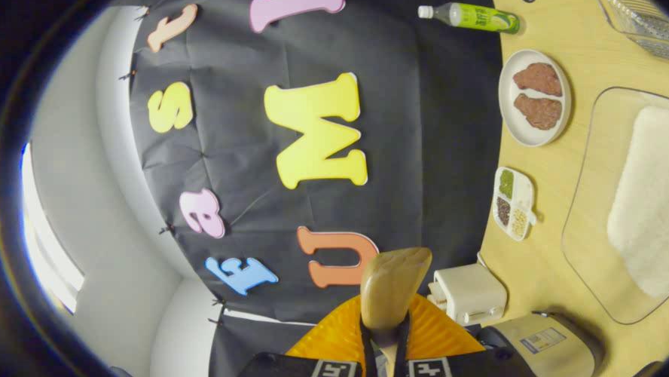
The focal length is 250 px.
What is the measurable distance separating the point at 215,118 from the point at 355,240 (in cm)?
64.7

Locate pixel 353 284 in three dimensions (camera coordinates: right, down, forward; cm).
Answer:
(6.0, 40.6, 83.4)

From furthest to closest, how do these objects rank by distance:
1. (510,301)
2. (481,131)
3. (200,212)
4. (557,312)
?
(200,212) → (481,131) → (510,301) → (557,312)

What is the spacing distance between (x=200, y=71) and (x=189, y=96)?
10.3 cm

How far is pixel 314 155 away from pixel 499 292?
64.7cm

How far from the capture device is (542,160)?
0.31 meters

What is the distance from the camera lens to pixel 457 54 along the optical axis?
475 millimetres

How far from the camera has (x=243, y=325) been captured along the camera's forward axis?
1.00m

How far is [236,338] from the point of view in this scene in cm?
93.2

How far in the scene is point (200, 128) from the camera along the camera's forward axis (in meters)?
0.70

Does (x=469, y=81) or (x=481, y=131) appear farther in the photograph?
(x=481, y=131)

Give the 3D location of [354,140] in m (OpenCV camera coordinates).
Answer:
(0.052, -0.148, 0.643)

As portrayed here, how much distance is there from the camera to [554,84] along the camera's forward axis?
0.22m

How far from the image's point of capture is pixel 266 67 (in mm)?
589

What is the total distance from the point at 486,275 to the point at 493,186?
29.8 cm

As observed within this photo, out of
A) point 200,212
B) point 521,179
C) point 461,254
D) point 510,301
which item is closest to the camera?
point 521,179

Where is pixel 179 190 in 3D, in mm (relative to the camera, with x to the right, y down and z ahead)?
(-629, 2, 823)

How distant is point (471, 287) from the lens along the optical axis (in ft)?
1.53

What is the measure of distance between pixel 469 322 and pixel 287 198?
657mm

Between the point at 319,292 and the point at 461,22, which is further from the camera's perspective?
the point at 319,292

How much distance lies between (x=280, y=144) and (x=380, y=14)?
501 millimetres

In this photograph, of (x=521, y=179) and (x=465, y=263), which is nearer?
(x=521, y=179)

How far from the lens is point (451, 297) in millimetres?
460
